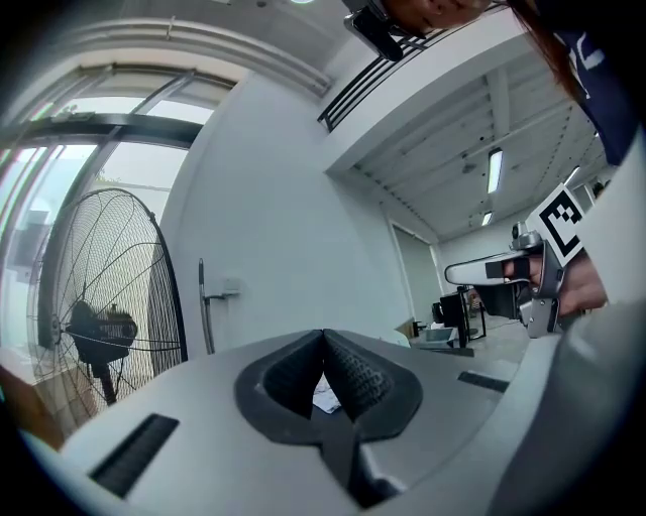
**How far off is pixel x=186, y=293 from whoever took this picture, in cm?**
53.6 cm

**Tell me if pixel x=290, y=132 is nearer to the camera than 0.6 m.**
nope

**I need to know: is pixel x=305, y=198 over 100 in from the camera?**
nope

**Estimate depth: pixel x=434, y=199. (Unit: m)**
2.614 m

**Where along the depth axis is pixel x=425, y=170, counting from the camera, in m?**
1.907 m

